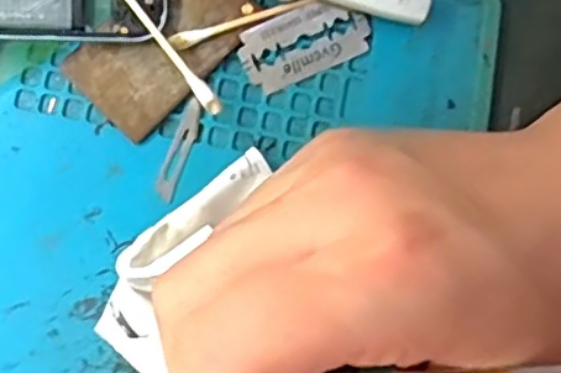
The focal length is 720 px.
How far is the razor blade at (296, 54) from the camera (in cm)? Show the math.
Edge pixels: (244, 71), (366, 18)
True size ≈ 4.3 cm
Apparent size = √((366 − 244)² + (71 − 18)²) = 133 px
Depth = focal length × true size / apparent size = 720 × 4.3 / 133 = 23.3 cm
